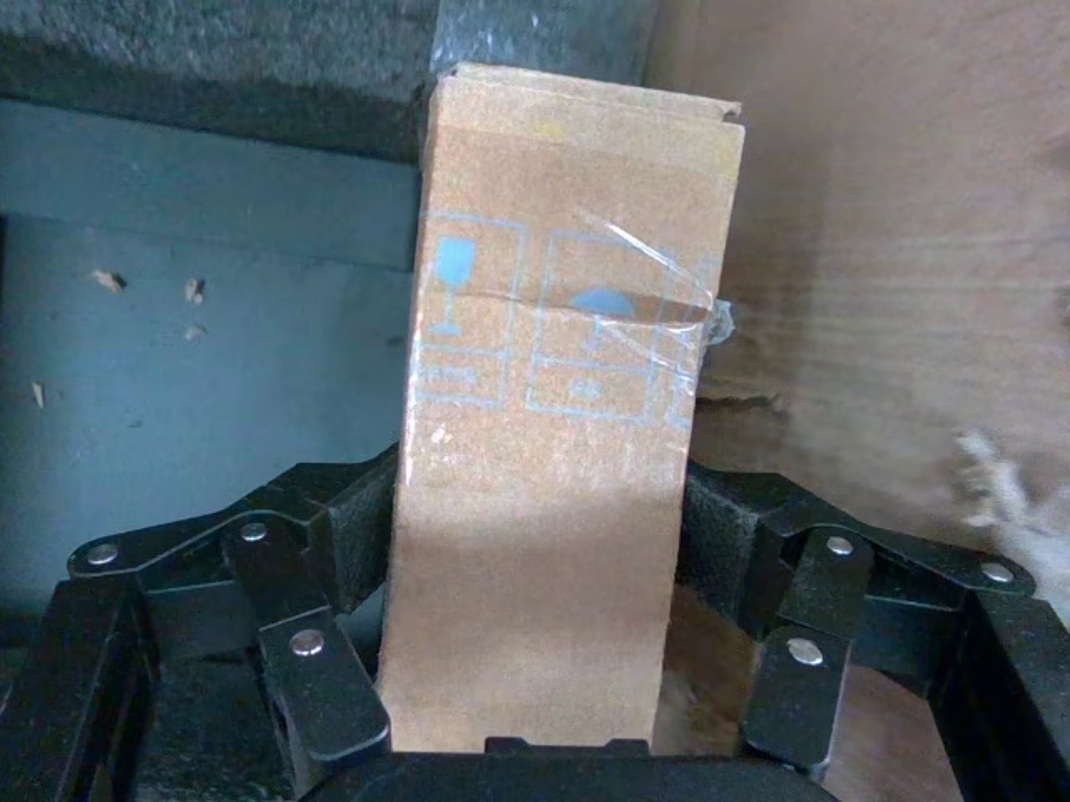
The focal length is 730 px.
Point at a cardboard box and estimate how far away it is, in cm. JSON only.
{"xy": [579, 167], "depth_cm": 12.1}
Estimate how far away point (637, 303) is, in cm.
12.4
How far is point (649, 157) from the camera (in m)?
0.121
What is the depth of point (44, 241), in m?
0.290
